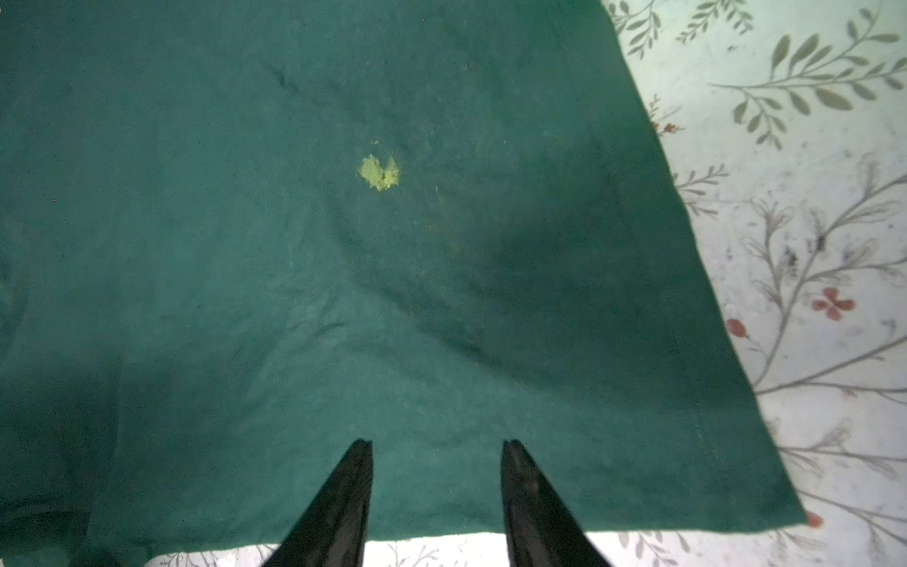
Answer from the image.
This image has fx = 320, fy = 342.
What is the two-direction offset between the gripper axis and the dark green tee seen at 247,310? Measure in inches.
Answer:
5.0 inches to the left, 1.2 inches down
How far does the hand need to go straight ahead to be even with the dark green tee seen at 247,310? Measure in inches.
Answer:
4.9 inches
